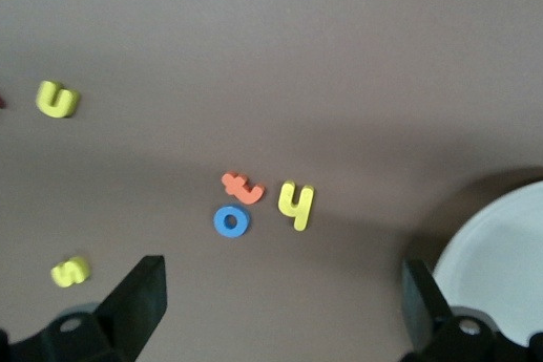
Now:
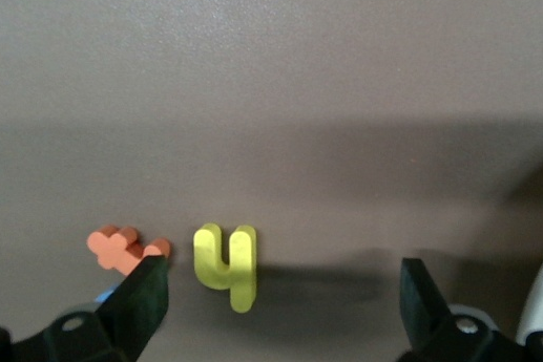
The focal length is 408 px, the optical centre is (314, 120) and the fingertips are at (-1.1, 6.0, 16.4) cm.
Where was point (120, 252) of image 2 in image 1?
[239, 187]
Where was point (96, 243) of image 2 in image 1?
[226, 180]
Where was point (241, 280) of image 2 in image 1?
[302, 213]
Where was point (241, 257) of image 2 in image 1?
[305, 202]
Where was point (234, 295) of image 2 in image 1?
[297, 221]
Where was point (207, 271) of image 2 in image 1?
[285, 205]
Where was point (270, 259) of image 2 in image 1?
[319, 205]
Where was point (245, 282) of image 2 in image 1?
[304, 215]
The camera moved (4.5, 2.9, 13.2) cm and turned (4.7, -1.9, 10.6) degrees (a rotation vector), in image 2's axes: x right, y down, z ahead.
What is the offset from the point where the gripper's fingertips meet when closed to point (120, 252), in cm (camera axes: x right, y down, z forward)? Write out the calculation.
Match in image 1: (239, 187)
Lens distortion: small
With the camera's turn undone = (239, 187) rotated by (-4.7, 1.9, -10.6) degrees = (268, 233)
Shift in x = 268 − 120 = 148 px
Pixels from centre = 268 − 314 = -46 px
Depth = (focal length × move right − pixels from centre × move ahead) ÷ shift = (408 × 4.5 − (-46) × 13.2) ÷ 148 = (1836 − (-607.2)) ÷ 148 = 2443.2 ÷ 148 = 16.5 cm
Right of the camera = (x − centre x) × depth ÷ focal length = (120 − 314) × 16.5 ÷ 408 = -7.8 cm
Down from the camera = (y − centre y) × depth ÷ focal length = (252 − 120) × 16.5 ÷ 408 = 5.3 cm
Offset = (right, down, depth) − fingertips = (-7.8, 5.3, 16.5) − (-1.1, 6.0, 16.4) = (-6.7, -0.7, 0.1) cm
Between the fingers? no
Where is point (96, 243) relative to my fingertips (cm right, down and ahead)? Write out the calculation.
Match in image 1: (226, 180)
Lens distortion: small
With the camera's turn undone = (226, 180) rotated by (-4.7, 1.9, -10.6) degrees = (254, 228)
Shift in x = 254 − 96 = 158 px
Pixels from centre = 254 − 314 = -60 px
Depth = (focal length × move right − pixels from centre × move ahead) ÷ shift = (408 × 4.5 − (-60) × 13.2) ÷ 158 = (1836 − (-792)) ÷ 158 = 2628 ÷ 158 = 16.6 cm
Right of the camera ≈ -9.0 cm
Down from the camera ≈ 5.1 cm
Offset = (right, down, depth) − fingertips = (-9.0, 5.1, 16.6) − (-1.1, 6.0, 16.4) = (-7.9, -0.9, 0.2) cm
Between the fingers? no
